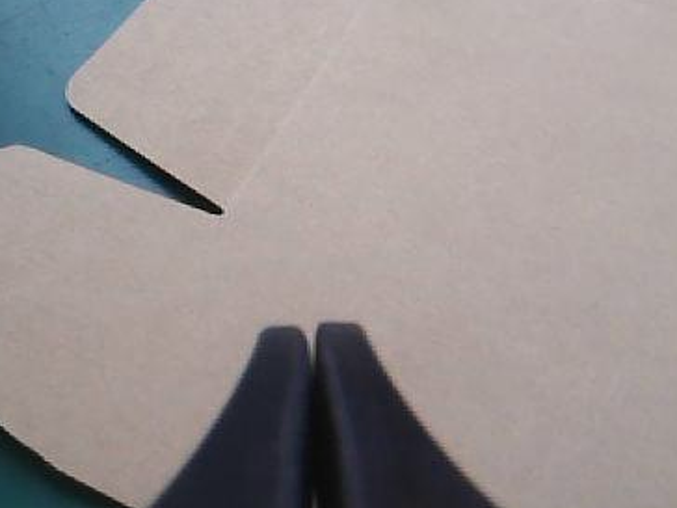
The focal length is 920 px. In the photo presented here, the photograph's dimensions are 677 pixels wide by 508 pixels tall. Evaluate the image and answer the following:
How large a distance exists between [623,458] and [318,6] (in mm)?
226

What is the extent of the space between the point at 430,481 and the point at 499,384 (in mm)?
206

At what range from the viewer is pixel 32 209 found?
32.8cm

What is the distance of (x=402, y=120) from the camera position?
0.352 m

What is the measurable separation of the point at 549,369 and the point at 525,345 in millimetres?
10

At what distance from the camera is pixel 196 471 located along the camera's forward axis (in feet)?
0.279

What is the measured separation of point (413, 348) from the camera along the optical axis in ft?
0.958

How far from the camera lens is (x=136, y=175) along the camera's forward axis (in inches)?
13.28

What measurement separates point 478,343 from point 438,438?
0.035 m

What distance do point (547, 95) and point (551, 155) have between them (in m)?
0.032

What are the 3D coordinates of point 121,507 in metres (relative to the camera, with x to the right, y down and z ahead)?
(-0.060, 0.069, 0.263)

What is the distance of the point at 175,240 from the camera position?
0.318 meters

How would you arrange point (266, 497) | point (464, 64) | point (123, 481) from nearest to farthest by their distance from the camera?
point (266, 497)
point (123, 481)
point (464, 64)

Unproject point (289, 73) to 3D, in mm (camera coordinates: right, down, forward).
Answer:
(-20, -74, 370)

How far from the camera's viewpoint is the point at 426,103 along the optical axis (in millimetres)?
358

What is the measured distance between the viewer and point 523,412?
0.915 feet

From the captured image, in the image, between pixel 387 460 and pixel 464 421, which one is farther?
pixel 464 421

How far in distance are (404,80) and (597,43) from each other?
0.083 meters

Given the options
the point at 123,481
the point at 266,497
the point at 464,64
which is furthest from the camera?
the point at 464,64

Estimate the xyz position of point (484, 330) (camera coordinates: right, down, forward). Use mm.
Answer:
(46, 24, 295)

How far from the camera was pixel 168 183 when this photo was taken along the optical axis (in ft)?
1.103

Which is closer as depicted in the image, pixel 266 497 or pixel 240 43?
pixel 266 497
